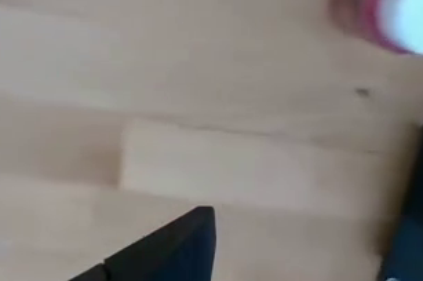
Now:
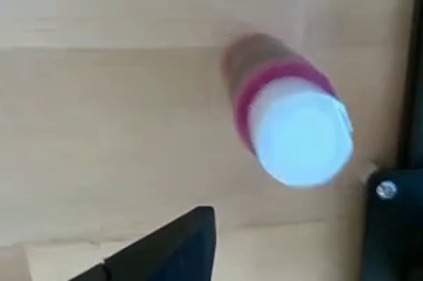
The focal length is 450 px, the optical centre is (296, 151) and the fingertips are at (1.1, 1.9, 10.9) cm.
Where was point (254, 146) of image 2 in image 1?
[382, 30]
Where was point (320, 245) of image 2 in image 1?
[371, 175]
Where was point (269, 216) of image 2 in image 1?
[334, 138]
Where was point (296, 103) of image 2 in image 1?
out of view
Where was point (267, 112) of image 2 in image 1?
out of view
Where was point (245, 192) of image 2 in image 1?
[321, 110]
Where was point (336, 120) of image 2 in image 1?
out of view
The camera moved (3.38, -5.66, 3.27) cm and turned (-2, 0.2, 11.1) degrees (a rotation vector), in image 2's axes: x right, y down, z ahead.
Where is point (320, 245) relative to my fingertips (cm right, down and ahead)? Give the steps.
In image 1: (371, 175)
Lens distortion: small
Without the rotation = (371, 175) rotated by (2, -0.2, -11.1) degrees = (371, 145)
Disparity in y = 145 − 245 = -100 px
Pixels from centre = 145 − 151 = -6 px
Depth = (focal length × move down − pixels from centre × move ahead) / disparity = (450 × (-5.66) − (-6) × 3.27) / (-100) = (-2547 − (-19.62)) / (-100) = -2527.38 / (-100) = 25.3 cm
Right of the camera = (x − centre x) × depth / focal length = (320 − 296) × 25.3 / 450 = 1.3 cm
Down from the camera = (y − centre y) × depth / focal length = (245 − 151) × 25.3 / 450 = 5.3 cm
From the fingertips = (right, down, depth) − fingertips = (1.3, 5.3, 25.3) − (1.1, 1.9, 10.9) = (0.2, 3.4, 14.4) cm
Between the fingers? no
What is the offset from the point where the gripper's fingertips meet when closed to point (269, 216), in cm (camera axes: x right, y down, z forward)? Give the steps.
In image 1: (334, 138)
Lens distortion: small
Without the rotation = (334, 138) rotated by (2, -0.2, -11.1) degrees = (328, 115)
Disparity in y = 115 − 216 = -101 px
Pixels from centre = 115 − 151 = -36 px
Depth = (focal length × move down − pixels from centre × move ahead) / disparity = (450 × (-5.66) − (-36) × 3.27) / (-101) = (-2547 − (-117.72)) / (-101) = -2429.28 / (-101) = 24.1 cm
Right of the camera = (x − centre x) × depth / focal length = (269 − 296) × 24.1 / 450 = -1.4 cm
Down from the camera = (y − centre y) × depth / focal length = (216 − 151) × 24.1 / 450 = 3.5 cm
From the fingertips = (right, down, depth) − fingertips = (-1.4, 3.5, 24.1) − (1.1, 1.9, 10.9) = (-2.5, 1.6, 13.2) cm
Between the fingers? no
